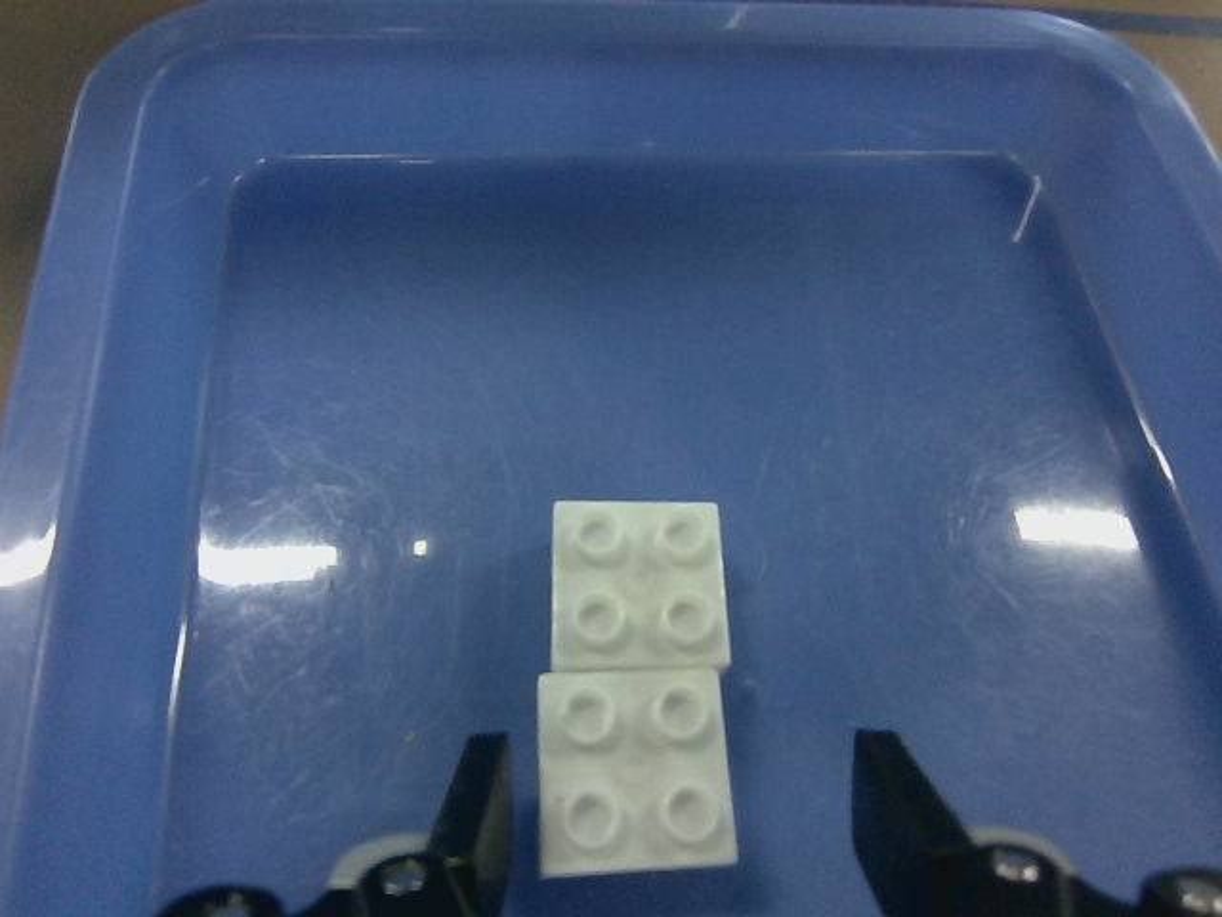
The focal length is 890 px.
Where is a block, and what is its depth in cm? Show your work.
Location: (634, 772)
Edge pixels: (633, 670), (639, 869)
Size in pixels = √((639 − 633)² + (869 − 670)²) = 199 px
True size ≈ 3.2 cm
Distance = focal length × true size ÷ size in pixels = 890 × 3.2 ÷ 199 = 14.3 cm
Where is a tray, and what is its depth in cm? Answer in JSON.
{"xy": [401, 277], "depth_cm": 21.4}
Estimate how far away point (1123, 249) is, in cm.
22.5
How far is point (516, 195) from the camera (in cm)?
22.9
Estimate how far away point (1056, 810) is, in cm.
17.1
